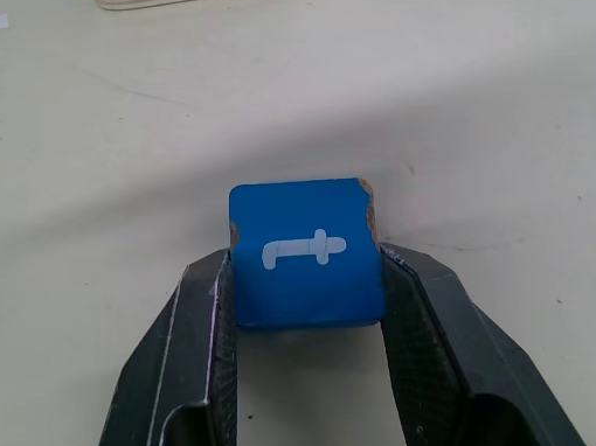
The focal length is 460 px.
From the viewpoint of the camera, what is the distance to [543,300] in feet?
0.367

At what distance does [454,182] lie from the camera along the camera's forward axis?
0.398 feet

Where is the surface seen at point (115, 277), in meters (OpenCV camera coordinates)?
(-0.044, 0.013, 0.107)

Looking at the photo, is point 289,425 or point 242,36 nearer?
point 289,425

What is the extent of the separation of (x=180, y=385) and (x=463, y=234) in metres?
0.082

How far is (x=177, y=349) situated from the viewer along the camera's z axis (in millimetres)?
64

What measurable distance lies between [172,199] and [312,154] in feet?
0.126

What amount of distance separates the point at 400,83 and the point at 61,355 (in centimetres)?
11.2

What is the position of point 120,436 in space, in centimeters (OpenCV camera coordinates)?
(-2.2, 2.7, 5.5)

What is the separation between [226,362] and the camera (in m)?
0.070

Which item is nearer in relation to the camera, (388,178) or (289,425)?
(289,425)

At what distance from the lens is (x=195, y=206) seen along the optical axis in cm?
11.6

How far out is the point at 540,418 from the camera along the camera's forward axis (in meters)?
0.059

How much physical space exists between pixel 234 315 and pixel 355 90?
76 millimetres

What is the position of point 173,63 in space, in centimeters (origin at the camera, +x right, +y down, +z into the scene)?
(-3.6, -4.6, 13.0)

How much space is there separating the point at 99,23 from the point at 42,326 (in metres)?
0.089

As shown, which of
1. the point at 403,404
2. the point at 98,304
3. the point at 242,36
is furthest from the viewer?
the point at 242,36

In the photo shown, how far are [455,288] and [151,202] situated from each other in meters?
0.075

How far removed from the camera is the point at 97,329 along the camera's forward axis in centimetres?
10.2

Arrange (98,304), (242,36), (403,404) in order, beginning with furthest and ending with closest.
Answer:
(242,36) > (98,304) > (403,404)

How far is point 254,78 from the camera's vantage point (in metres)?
0.131

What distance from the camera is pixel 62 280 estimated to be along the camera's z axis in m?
0.105

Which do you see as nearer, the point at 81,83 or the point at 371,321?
the point at 371,321
